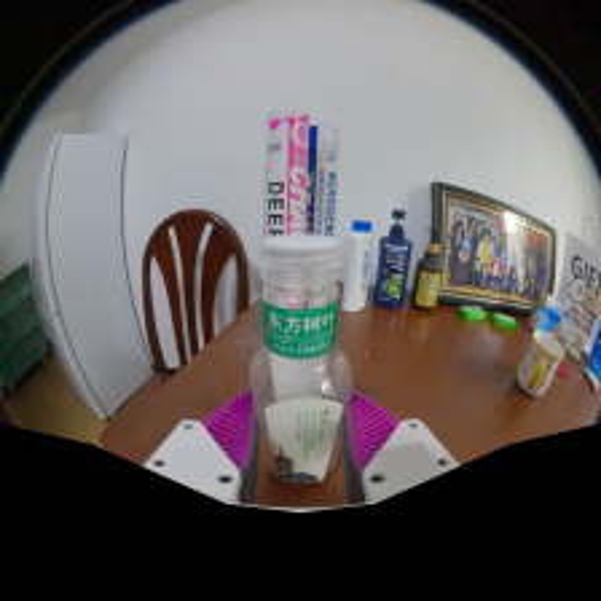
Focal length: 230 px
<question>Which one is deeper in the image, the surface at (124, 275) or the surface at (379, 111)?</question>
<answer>Farther: the surface at (124, 275)</answer>
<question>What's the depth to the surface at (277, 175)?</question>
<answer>Depth: 303 mm.</answer>
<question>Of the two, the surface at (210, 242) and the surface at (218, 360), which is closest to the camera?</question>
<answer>The closer one is the surface at (218, 360).</answer>
